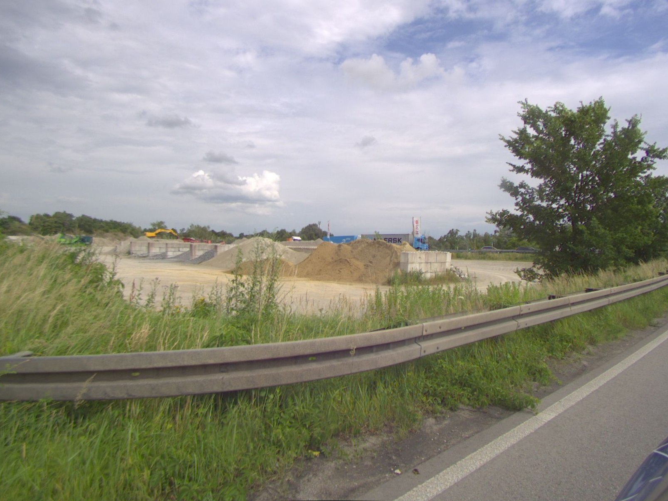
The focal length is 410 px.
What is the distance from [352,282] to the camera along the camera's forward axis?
108 ft

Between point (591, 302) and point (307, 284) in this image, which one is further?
point (307, 284)

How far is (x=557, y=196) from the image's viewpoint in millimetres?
17668

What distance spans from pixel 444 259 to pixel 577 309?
3003 cm

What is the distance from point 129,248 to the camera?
2948 inches

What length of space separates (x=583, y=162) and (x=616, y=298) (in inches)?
389

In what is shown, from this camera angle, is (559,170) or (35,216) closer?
(35,216)

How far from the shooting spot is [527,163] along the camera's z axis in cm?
1786

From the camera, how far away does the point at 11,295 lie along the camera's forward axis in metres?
4.12

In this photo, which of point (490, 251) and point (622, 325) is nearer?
point (622, 325)

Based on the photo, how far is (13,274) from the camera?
17.0 ft

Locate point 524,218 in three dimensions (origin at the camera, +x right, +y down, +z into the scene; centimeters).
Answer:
(799, -127, 1738)

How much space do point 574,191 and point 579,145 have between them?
1917 millimetres

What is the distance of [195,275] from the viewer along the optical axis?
117 ft

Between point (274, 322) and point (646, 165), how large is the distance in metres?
15.2

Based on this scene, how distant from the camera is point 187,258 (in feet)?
198

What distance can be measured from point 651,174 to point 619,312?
11.0m

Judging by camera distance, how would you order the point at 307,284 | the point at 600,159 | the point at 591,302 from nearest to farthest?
the point at 591,302, the point at 600,159, the point at 307,284

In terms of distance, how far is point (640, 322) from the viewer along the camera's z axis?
7973 millimetres

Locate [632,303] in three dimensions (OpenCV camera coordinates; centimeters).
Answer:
(622, 106, 866)

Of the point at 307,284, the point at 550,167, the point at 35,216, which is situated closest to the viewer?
the point at 35,216

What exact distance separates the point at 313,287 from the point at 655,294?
67.6 feet

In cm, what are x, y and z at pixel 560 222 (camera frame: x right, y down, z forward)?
(978, -115, 1789)
